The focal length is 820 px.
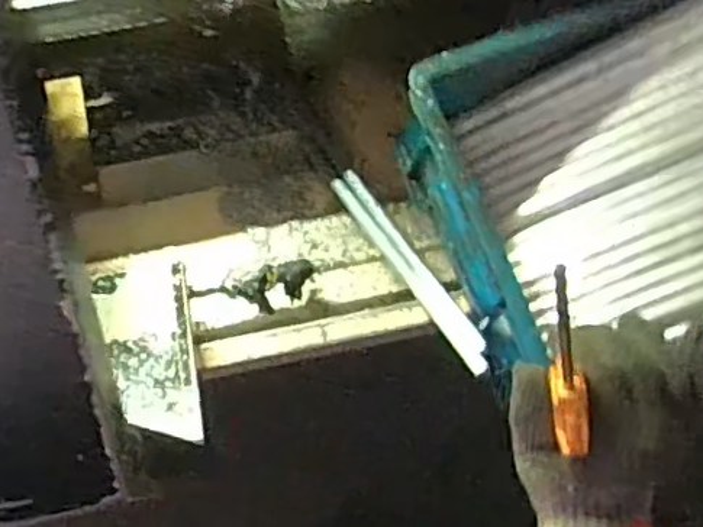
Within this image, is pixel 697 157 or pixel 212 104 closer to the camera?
pixel 697 157

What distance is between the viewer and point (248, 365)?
63.5cm

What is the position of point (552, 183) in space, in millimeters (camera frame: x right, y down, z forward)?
(156, -62, 648)

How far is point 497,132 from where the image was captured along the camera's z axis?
0.659 metres

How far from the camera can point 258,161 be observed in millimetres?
791

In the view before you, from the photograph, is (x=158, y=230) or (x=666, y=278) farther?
(x=158, y=230)

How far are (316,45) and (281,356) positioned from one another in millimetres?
297

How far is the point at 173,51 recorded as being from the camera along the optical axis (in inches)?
30.10

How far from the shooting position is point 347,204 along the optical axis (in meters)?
0.751

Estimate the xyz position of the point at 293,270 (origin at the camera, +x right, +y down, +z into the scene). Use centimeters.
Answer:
(-5.0, 0.6, 70.7)

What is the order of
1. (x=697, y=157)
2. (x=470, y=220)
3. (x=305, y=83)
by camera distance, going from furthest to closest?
(x=305, y=83) > (x=697, y=157) > (x=470, y=220)

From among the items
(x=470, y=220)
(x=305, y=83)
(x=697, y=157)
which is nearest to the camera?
(x=470, y=220)

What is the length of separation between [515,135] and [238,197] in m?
0.282

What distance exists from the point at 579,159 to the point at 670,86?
8.3 centimetres

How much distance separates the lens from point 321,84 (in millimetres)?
765

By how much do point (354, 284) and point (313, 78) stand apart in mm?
195

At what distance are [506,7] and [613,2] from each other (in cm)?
12.4

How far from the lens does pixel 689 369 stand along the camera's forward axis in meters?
0.529

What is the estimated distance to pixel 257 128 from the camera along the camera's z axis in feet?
2.574

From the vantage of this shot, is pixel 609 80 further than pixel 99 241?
No

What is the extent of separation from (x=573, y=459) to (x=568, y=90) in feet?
0.948

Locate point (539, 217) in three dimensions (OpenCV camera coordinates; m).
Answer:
(0.147, -0.036, 0.655)

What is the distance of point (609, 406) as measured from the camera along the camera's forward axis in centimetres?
50.8
